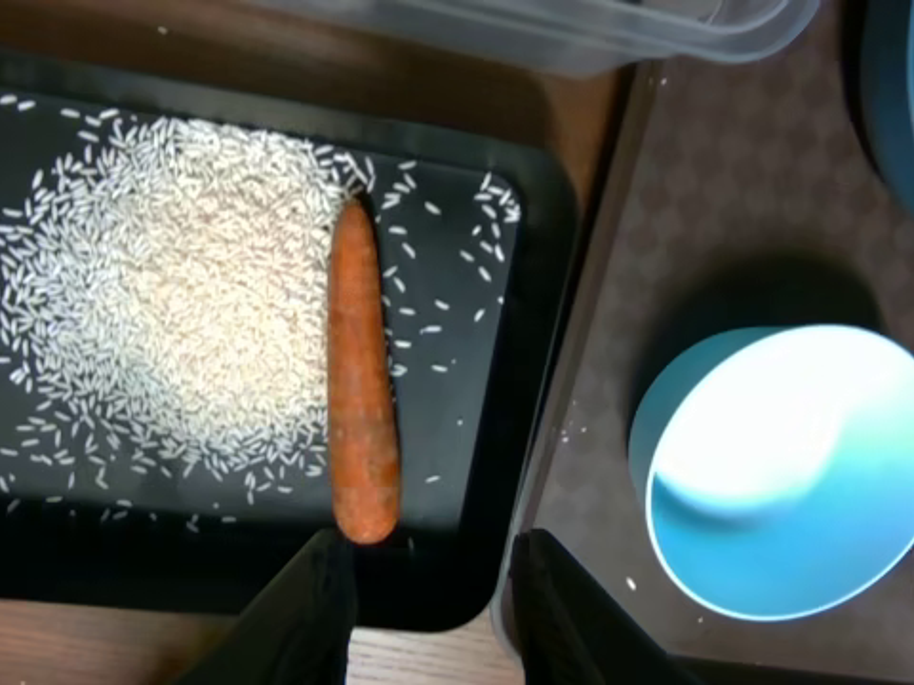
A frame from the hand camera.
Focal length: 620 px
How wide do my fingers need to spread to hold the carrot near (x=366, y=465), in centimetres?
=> Maybe 2.2 cm.
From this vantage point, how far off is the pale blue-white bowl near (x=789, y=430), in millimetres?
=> Somewhere near 271 mm.
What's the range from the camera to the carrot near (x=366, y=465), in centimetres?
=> Looks like 23.3 cm.
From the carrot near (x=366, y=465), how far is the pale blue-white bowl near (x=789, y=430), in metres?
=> Around 0.186 m.
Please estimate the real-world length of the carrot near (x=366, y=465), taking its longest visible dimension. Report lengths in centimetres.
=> Best guess, 13.0 cm.
